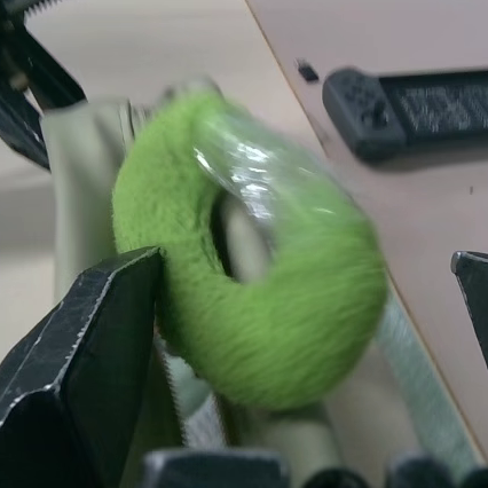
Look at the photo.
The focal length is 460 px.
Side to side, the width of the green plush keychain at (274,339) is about 4.9 cm.
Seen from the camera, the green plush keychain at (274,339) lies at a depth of 9.0 cm.
